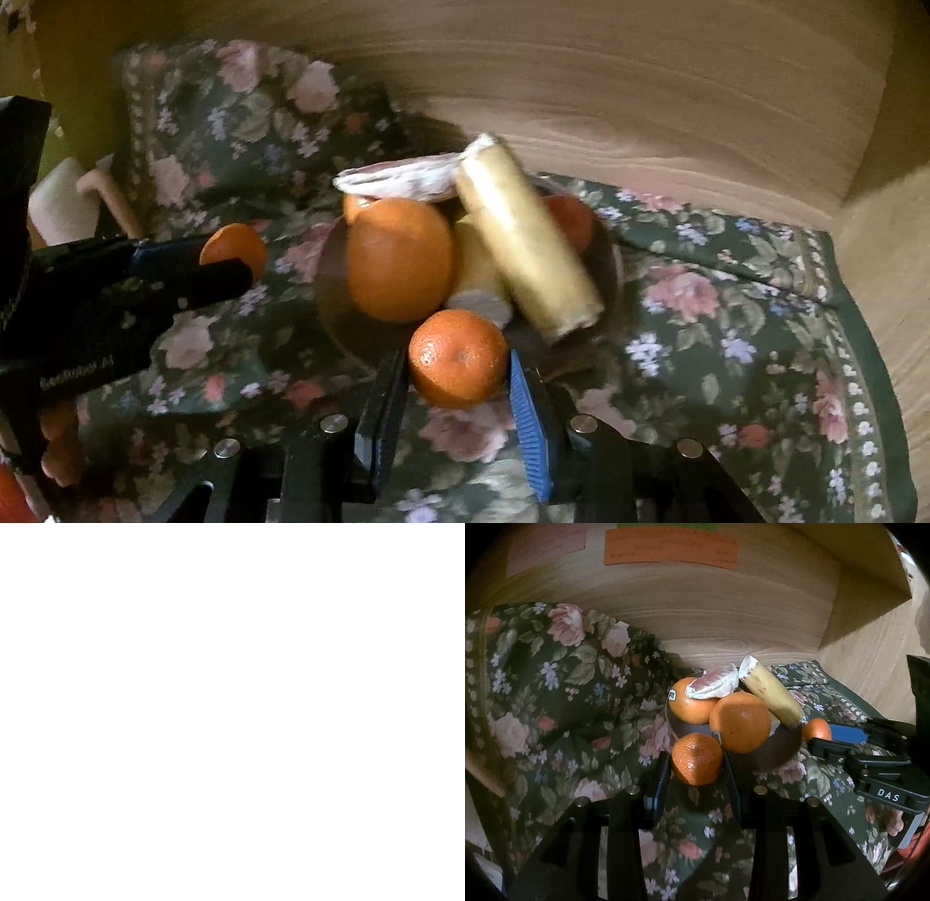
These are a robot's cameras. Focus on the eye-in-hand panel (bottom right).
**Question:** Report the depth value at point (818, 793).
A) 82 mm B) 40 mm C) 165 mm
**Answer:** C

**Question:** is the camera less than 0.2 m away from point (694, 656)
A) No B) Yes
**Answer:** A

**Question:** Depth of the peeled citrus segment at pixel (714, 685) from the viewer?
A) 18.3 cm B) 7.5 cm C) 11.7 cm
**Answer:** A

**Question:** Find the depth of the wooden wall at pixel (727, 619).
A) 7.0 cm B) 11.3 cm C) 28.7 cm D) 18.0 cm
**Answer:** C

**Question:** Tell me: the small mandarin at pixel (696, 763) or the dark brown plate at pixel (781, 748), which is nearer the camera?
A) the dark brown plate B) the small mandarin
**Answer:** B

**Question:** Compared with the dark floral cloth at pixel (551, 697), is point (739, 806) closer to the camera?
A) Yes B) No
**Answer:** A

